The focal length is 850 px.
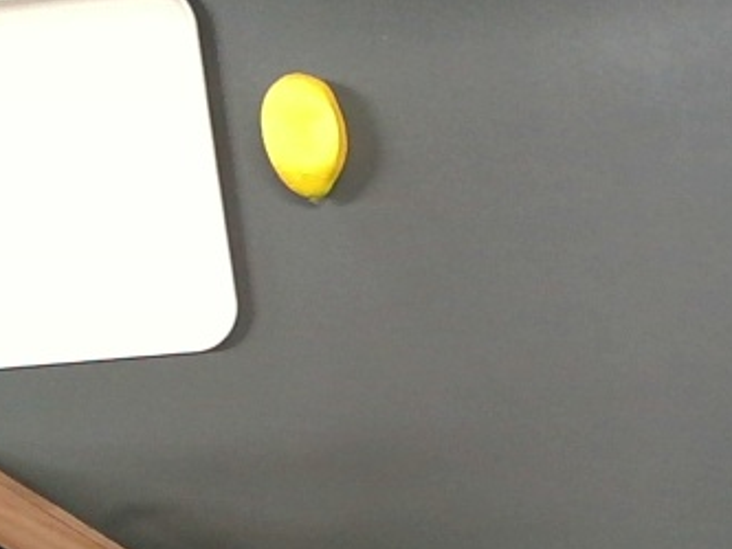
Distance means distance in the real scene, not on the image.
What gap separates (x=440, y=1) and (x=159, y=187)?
0.808 ft

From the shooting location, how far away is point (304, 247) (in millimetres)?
644

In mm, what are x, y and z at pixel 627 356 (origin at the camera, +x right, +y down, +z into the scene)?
(193, 61, 605)

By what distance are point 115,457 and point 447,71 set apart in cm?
39.3

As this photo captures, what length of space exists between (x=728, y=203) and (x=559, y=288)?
13.6 centimetres

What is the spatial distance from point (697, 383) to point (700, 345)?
29 millimetres

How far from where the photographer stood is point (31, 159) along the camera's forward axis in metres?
0.675

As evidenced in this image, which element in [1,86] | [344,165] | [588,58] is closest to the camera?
[588,58]

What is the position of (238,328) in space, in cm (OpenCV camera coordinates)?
(-9.3, 4.1, 66.2)

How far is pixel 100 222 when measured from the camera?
0.670 metres

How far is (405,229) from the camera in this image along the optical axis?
2.058ft

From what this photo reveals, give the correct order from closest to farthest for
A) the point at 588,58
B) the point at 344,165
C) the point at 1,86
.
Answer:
the point at 588,58
the point at 344,165
the point at 1,86

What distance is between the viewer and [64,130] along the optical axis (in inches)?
26.28

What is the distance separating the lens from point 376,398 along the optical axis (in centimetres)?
64.8

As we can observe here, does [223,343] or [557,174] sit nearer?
[557,174]

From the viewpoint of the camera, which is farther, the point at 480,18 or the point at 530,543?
the point at 530,543

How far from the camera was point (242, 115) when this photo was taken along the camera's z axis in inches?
25.26

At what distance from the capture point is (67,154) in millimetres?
669

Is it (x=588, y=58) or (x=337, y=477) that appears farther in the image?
(x=337, y=477)

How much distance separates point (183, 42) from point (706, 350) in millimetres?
440

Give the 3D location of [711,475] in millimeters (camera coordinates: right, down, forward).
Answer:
(260, 152, 603)

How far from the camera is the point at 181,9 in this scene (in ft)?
2.096

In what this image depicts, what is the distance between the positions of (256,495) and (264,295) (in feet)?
0.521
